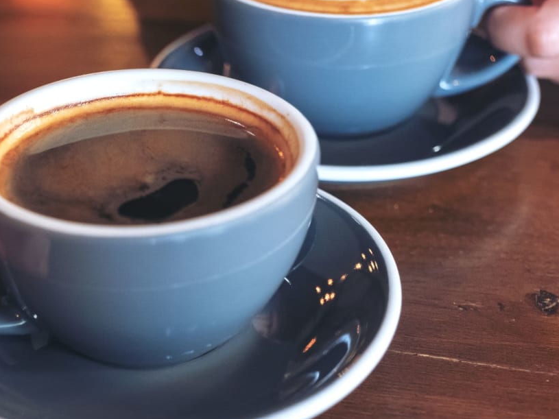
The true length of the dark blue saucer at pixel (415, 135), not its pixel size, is 6 in.
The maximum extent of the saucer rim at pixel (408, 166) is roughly 5 in.
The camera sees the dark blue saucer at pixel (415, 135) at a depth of 18 in.
